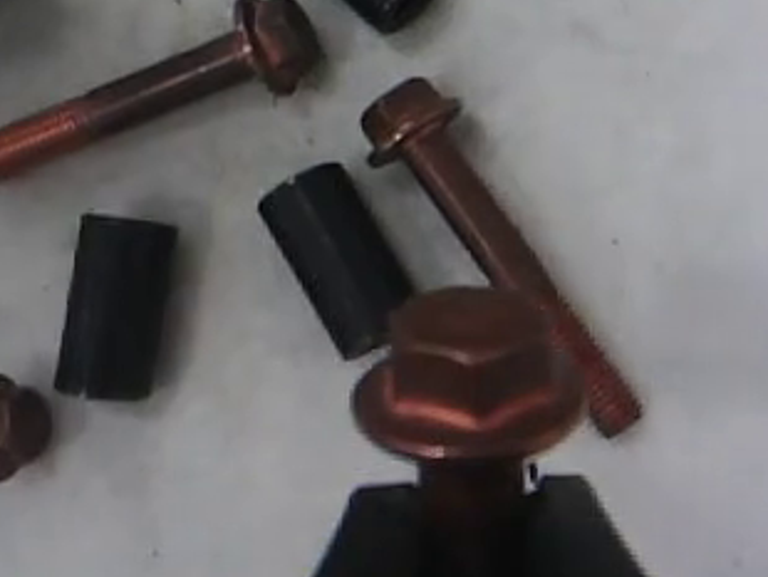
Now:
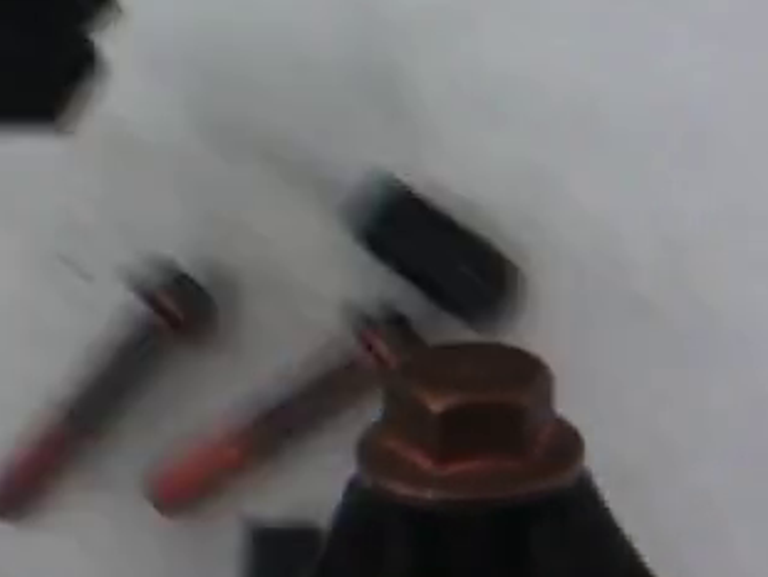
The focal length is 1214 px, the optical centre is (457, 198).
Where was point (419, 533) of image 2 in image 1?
on the gripper
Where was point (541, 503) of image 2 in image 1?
on the gripper
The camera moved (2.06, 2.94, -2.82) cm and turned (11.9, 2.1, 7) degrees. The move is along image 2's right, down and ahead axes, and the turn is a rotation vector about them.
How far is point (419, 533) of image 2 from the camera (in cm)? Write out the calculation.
Match in image 1: it moves with the camera, so can't triangulate
Estimated depth ≈ 10.2 cm
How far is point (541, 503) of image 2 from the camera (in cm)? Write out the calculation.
Match in image 1: it moves with the camera, so can't triangulate
Estimated depth ≈ 10.5 cm
